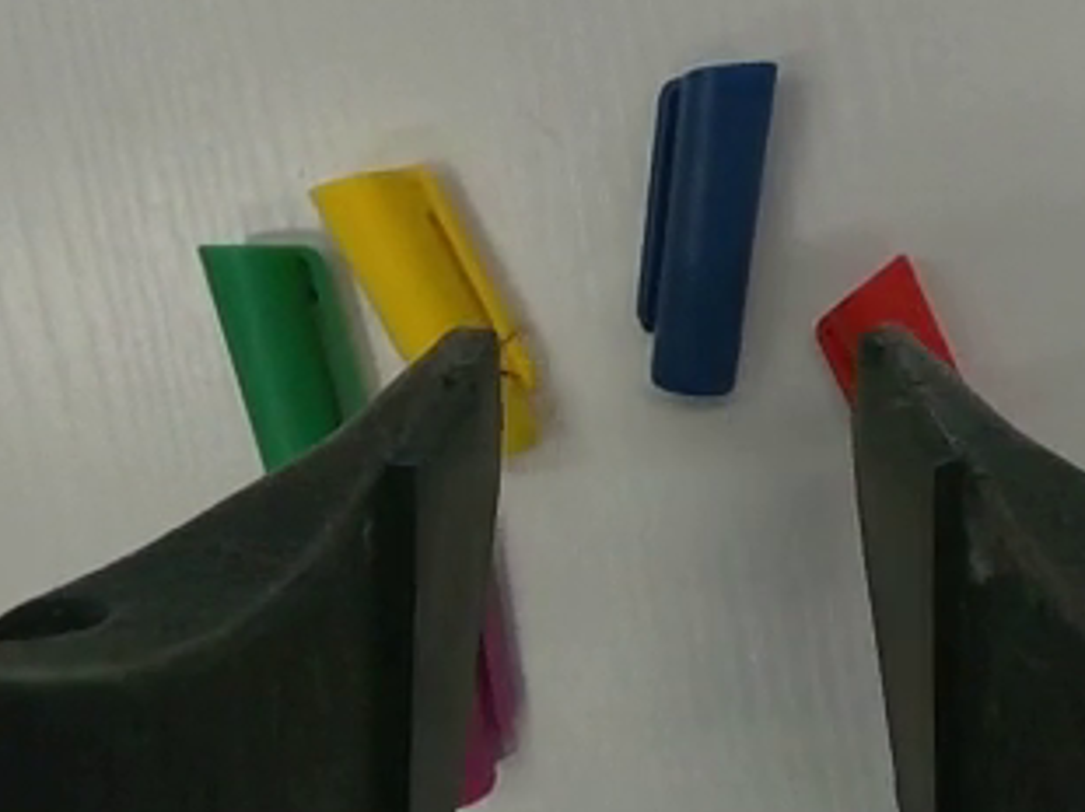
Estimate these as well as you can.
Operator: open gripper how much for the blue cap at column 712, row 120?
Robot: 1.4 cm
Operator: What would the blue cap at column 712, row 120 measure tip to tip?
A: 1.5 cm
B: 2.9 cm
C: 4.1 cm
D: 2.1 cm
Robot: C
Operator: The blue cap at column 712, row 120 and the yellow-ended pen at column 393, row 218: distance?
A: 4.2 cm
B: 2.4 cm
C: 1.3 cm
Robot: A
